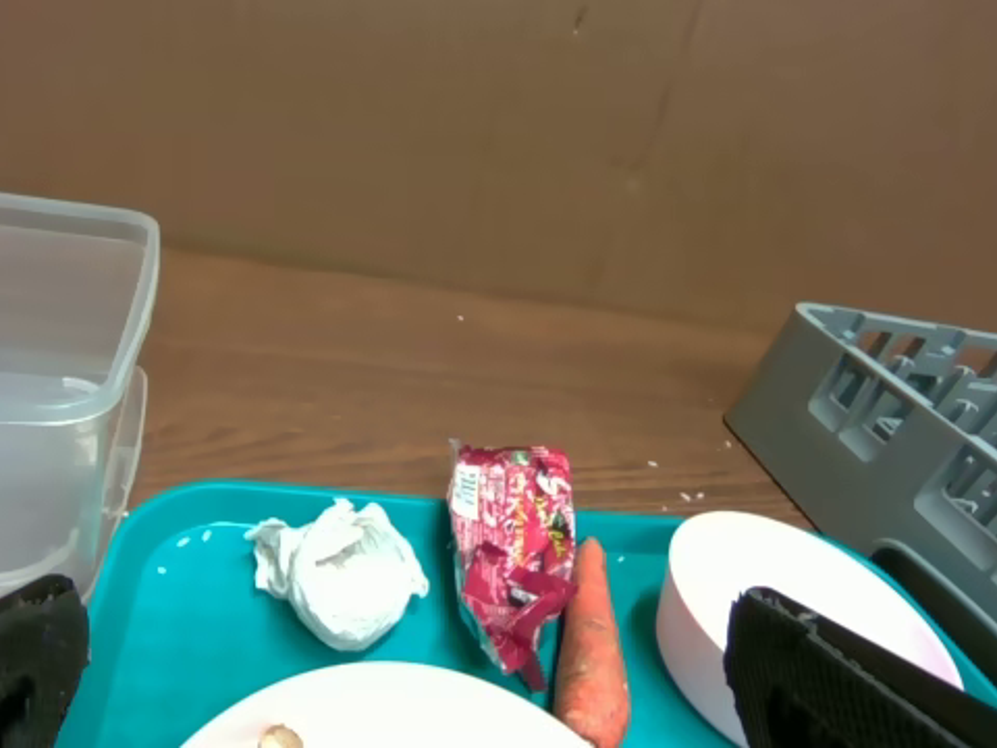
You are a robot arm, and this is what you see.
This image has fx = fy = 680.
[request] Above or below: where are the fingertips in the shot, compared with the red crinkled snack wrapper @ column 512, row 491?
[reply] Below
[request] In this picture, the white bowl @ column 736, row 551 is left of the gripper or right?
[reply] Right
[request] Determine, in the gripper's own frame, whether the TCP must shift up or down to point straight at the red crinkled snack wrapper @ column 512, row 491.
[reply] Down
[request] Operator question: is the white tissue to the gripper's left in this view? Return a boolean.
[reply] True
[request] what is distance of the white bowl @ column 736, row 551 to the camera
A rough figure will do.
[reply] 13 inches
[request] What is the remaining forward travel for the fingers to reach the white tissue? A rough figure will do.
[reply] 6 inches
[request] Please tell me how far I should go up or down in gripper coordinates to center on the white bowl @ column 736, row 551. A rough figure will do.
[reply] 6 inches down
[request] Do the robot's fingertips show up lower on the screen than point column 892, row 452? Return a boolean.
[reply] True
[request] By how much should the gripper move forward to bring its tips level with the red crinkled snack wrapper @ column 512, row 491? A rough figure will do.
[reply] 8 inches
